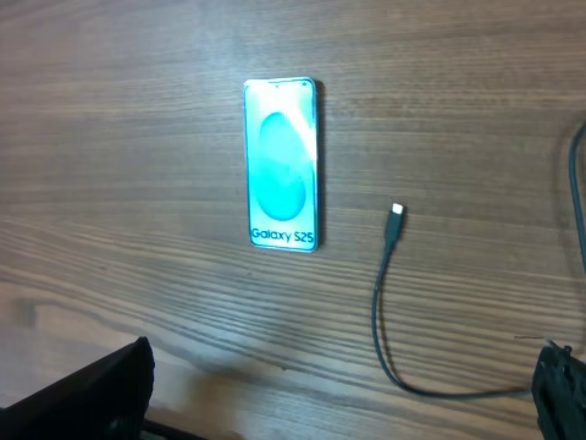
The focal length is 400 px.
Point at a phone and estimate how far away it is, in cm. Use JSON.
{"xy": [281, 110], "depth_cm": 33.9}
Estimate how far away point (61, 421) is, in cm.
6.5
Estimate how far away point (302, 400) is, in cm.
38.9
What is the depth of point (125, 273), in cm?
44.6
